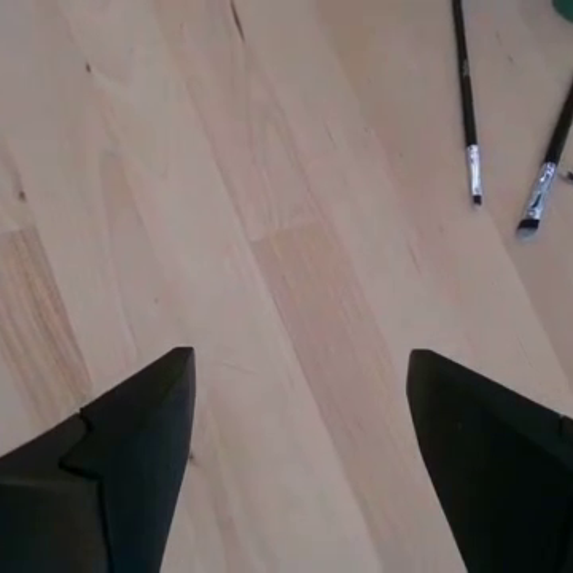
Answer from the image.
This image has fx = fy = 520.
up-down alignment to the silver ferrule at (475,148), tool frame	2.3 centimetres up
the silver ferrule at (475,148) offset from gripper (L/R)	11.6 centimetres to the right
camera-to-silver ferrule at (475,148) distance	30.3 centimetres
